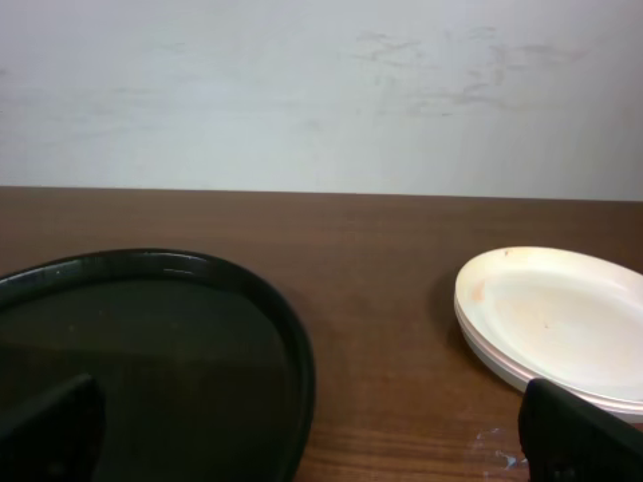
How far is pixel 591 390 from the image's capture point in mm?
305

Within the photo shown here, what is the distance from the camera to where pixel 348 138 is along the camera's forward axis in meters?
0.592

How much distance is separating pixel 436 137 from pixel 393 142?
0.184 feet

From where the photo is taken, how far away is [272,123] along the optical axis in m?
0.593

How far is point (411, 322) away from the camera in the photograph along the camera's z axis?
1.244 ft

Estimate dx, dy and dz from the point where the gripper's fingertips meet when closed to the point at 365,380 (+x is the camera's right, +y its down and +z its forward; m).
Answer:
(0.035, 0.069, 0.226)

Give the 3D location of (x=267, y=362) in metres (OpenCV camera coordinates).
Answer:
(-0.042, 0.093, 0.334)

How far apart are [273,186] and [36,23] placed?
1.246ft

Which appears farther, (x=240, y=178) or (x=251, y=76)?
(x=240, y=178)

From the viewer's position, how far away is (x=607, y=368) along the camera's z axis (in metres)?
0.324

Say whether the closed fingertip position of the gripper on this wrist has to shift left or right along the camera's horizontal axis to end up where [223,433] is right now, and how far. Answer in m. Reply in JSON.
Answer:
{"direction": "left", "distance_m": 0.061}

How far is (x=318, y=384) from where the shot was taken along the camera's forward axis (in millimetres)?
318

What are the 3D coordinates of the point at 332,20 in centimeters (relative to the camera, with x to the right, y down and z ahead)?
(1.3, -26.7, 52.4)

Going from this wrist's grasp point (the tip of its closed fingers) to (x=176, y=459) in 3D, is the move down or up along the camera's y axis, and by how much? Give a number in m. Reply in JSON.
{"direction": "down", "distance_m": 0.100}

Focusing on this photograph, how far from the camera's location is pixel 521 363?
299 millimetres

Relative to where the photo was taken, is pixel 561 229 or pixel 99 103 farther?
pixel 99 103

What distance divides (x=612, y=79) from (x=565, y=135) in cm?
7.8

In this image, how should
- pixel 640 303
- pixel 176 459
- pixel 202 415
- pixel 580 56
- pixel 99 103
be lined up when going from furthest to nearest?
pixel 99 103 → pixel 580 56 → pixel 640 303 → pixel 202 415 → pixel 176 459

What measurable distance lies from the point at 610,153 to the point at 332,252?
0.389 m

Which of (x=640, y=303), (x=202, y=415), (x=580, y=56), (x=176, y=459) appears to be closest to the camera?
(x=176, y=459)

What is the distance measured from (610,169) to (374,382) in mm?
469

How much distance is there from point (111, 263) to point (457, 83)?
0.456 m

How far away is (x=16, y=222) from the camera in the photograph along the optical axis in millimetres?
561

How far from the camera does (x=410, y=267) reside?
1.497 feet

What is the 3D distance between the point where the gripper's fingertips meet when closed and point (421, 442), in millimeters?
214

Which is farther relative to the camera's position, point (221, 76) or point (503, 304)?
point (221, 76)

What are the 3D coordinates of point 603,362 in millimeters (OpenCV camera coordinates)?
(211, 91, 329)
